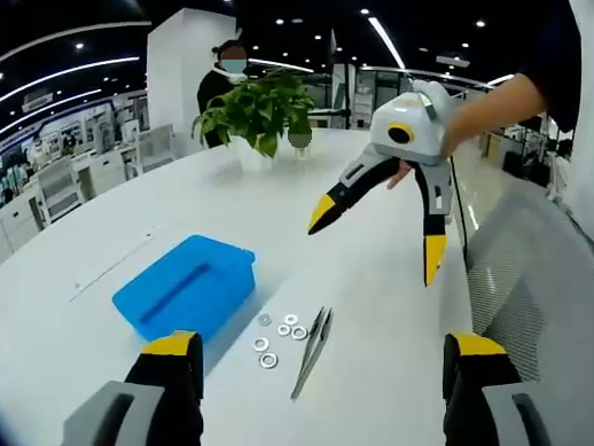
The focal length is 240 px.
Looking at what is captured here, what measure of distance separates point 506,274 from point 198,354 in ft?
1.32

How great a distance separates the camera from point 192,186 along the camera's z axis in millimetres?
704

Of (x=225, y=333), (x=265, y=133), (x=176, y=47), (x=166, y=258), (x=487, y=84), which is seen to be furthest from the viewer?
(x=487, y=84)

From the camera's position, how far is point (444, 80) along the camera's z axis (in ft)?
13.94

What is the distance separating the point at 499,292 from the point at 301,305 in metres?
0.30

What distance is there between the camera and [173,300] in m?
0.29

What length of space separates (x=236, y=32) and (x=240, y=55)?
2464mm

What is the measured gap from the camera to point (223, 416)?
159mm

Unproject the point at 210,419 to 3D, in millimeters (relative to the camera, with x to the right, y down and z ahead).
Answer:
(-85, 175, 155)

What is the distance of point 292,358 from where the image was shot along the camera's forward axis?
0.22m

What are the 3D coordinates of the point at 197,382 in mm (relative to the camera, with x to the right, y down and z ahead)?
(-42, 64, 77)

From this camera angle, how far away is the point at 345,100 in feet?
6.08

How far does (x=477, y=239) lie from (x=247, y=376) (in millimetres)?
417

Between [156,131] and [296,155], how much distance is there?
1989mm

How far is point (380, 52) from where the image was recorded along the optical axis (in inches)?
164.45

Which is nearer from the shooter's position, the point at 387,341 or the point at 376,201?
the point at 387,341

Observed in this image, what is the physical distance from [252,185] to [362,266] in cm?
43.2

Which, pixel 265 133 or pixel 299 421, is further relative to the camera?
pixel 265 133

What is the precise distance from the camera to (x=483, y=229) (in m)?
0.34

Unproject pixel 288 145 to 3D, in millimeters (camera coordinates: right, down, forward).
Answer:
(-48, -392, 1176)

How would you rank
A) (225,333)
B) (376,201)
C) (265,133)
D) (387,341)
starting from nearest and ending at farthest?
(387,341)
(225,333)
(376,201)
(265,133)

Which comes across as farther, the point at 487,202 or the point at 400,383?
the point at 487,202

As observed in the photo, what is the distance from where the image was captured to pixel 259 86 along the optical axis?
2.230 ft
